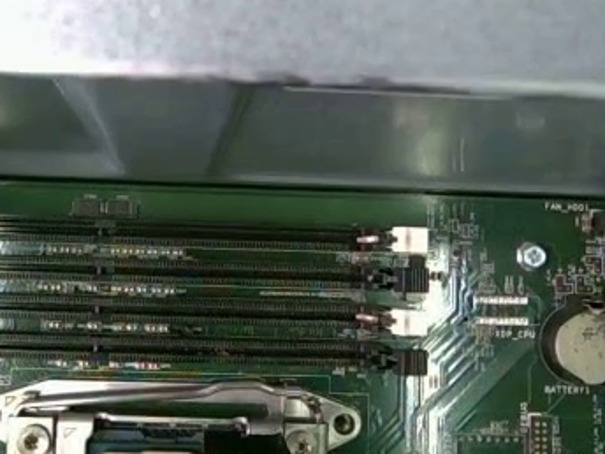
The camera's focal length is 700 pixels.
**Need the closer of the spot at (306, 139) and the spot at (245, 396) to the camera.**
Looks like the spot at (306, 139).

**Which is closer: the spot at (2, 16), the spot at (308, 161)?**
The spot at (2, 16) is nearer.

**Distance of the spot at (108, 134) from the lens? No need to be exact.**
13cm or so.

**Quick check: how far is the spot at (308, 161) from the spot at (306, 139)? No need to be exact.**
Just about 3cm.

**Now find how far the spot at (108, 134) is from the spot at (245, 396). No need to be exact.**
Roughly 9cm in a straight line.

